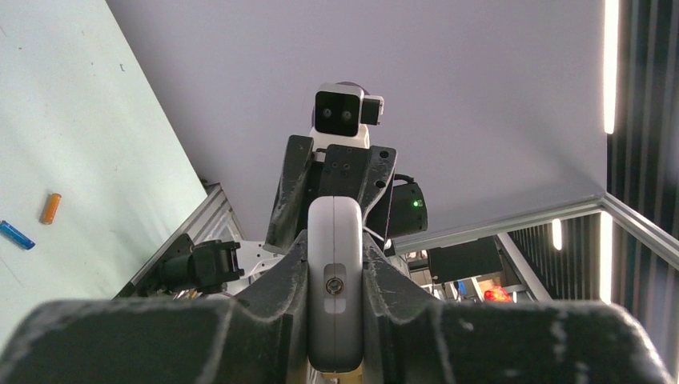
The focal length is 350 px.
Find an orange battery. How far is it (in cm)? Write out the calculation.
Position in the image: (55, 198)
Opposite edges: (46, 223), (55, 193)
Apparent size = sqrt((55 - 46)**2 + (223 - 193)**2) = 31 px
True size ~ 4.1 cm
Depth = focal length * true size / apparent size = 350 * 4.1 / 31 = 46.3 cm
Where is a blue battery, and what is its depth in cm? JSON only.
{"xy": [8, 230], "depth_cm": 40.0}
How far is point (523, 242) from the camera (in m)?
4.08
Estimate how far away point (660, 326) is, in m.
2.19
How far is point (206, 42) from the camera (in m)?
0.74
